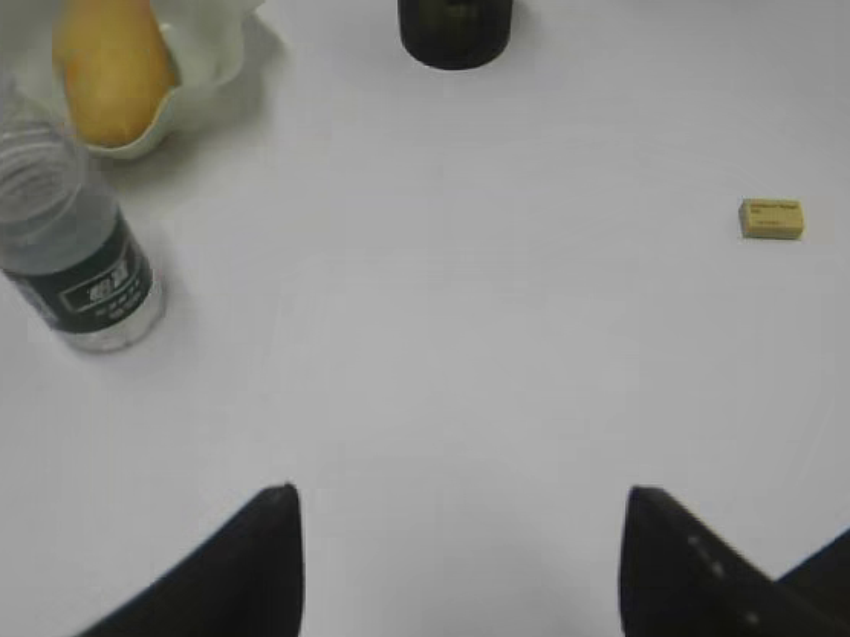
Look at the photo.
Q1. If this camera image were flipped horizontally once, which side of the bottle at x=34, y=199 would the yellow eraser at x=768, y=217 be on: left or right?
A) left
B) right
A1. A

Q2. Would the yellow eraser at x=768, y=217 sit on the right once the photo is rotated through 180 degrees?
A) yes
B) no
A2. B

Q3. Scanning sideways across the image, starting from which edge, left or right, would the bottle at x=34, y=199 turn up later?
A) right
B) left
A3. A

